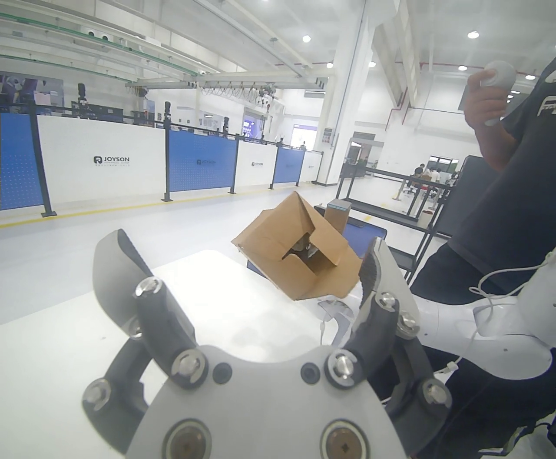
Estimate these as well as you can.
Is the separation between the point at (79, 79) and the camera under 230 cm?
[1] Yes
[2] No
2
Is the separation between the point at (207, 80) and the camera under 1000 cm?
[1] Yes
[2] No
1
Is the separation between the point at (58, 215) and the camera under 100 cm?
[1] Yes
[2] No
2
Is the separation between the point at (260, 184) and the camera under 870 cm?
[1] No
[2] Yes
2
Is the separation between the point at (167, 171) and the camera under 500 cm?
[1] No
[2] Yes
2
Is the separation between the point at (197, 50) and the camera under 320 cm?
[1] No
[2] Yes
1
